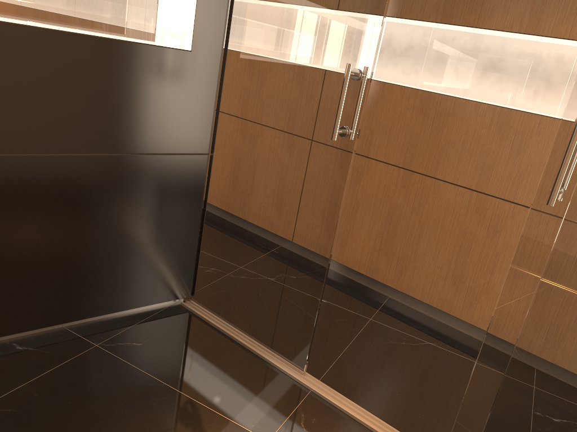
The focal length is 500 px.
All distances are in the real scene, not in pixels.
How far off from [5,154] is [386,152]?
89.2 inches

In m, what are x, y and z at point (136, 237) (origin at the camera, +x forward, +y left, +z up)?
(2.61, 0.79, -0.11)

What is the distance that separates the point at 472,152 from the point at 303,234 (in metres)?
1.32

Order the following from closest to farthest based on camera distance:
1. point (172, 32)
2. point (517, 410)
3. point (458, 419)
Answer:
point (517, 410), point (458, 419), point (172, 32)

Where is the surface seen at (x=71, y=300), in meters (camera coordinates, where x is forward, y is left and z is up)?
(2.49, 1.08, -0.42)

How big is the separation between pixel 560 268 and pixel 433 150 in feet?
5.26

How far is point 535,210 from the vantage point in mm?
1742

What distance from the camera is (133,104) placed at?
7.68ft

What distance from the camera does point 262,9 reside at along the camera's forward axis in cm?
234

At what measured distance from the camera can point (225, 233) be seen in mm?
2717

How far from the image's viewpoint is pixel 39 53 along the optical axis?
2010 mm

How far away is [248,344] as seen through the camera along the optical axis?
8.81 feet

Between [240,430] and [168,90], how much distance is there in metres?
1.60

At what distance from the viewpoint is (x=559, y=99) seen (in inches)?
107

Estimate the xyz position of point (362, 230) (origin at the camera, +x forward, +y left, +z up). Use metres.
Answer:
(3.59, -0.53, -0.11)

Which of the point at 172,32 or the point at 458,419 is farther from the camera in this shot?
the point at 172,32

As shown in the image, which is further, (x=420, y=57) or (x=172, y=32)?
(x=420, y=57)

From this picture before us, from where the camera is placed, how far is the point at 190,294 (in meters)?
2.99

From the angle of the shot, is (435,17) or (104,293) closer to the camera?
(104,293)

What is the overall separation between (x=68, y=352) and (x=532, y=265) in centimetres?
207

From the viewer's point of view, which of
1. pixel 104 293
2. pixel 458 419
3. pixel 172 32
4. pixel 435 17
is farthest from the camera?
pixel 435 17

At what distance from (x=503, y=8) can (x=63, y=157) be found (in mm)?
2461

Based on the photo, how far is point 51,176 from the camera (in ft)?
7.26
